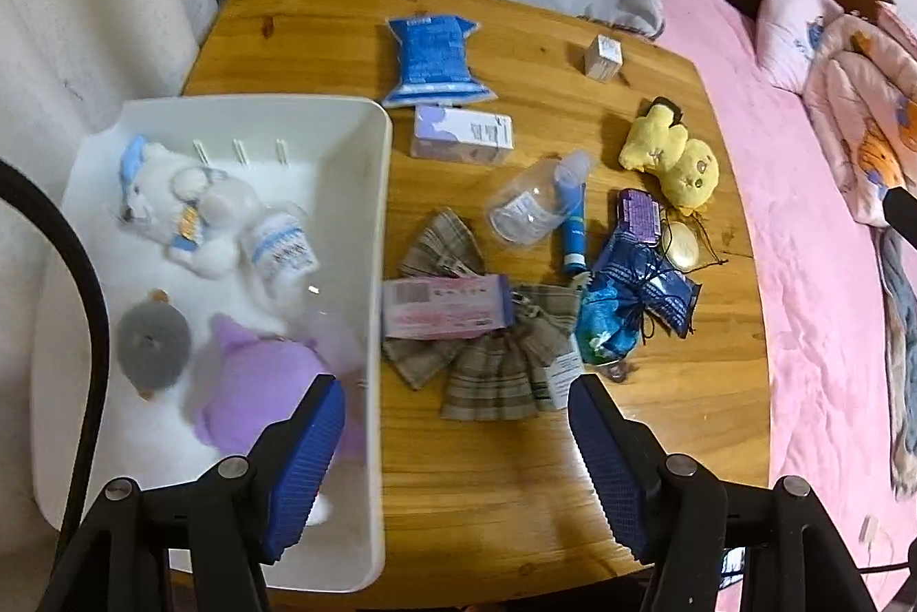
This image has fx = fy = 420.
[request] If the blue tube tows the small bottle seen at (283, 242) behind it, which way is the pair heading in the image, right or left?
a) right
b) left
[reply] a
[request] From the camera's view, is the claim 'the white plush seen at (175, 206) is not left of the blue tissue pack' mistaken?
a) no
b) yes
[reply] b
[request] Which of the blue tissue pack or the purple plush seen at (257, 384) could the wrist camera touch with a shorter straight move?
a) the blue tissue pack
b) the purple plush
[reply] b
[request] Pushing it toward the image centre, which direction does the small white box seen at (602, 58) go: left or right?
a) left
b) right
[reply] a
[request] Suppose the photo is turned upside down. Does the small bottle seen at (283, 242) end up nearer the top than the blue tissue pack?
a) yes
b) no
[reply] a
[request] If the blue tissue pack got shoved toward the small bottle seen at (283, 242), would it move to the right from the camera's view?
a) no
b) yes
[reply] a
